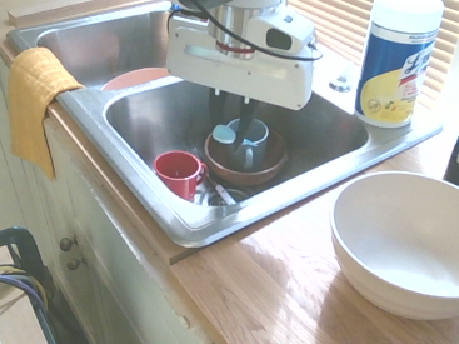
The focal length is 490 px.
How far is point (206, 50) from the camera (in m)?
0.635
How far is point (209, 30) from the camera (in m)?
0.601
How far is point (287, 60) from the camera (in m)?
0.580
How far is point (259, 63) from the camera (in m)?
0.611
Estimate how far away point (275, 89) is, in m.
0.616
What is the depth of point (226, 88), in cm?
64.8
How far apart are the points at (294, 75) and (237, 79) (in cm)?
7.9
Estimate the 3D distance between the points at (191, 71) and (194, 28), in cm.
6.0
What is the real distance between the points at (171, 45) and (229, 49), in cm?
9.1
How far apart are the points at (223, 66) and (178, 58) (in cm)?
6.6
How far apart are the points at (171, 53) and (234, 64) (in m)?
0.091
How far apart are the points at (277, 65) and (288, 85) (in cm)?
2.8
